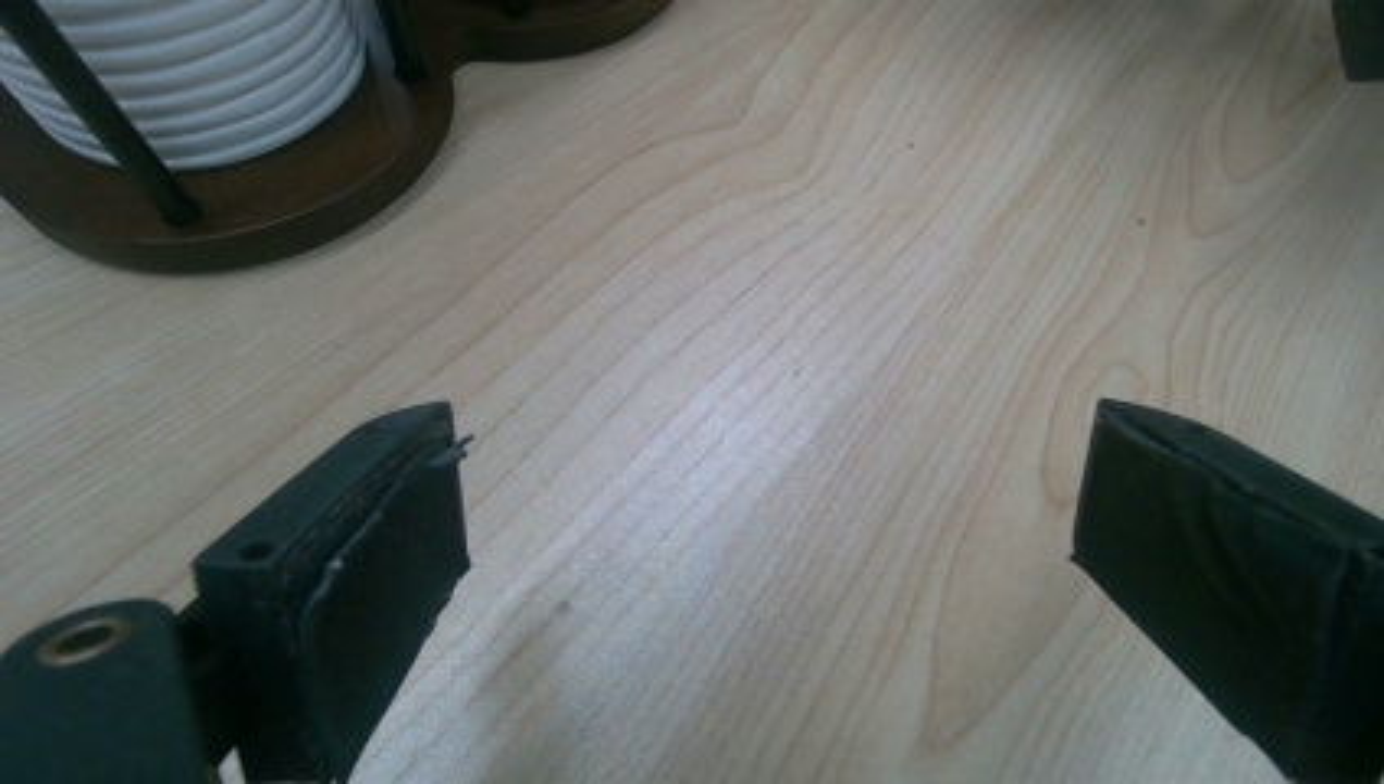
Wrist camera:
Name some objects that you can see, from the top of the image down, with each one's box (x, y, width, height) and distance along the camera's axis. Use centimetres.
- dark wooden plate holder: [0, 0, 669, 271]; 16.0 cm
- black object: [0, 0, 202, 225]; 13.5 cm
- black object: [0, 402, 470, 382]; 6.8 cm
- black object: [1074, 402, 310, 379]; 7.3 cm

